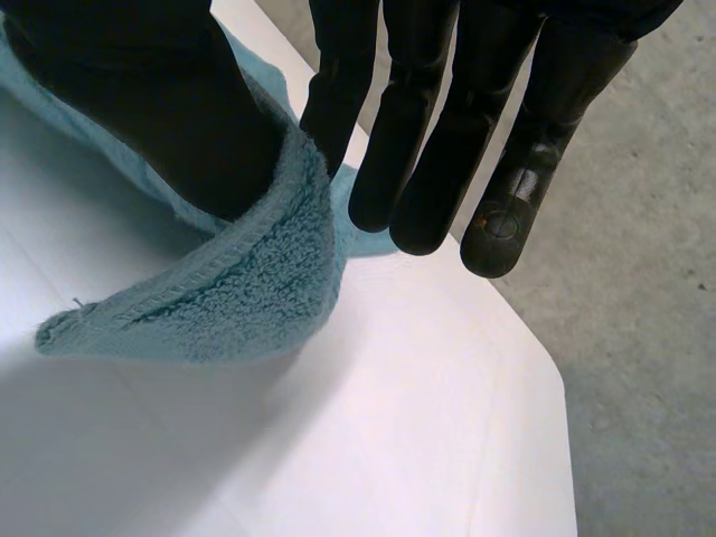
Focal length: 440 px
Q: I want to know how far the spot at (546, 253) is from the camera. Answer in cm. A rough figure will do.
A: 62
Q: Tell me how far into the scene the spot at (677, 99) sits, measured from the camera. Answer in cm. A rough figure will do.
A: 52
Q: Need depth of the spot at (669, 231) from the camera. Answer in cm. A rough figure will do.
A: 56
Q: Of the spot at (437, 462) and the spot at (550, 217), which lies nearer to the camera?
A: spot at (437, 462)
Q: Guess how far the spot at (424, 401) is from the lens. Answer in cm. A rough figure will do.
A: 33
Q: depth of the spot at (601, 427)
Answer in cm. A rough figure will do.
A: 66
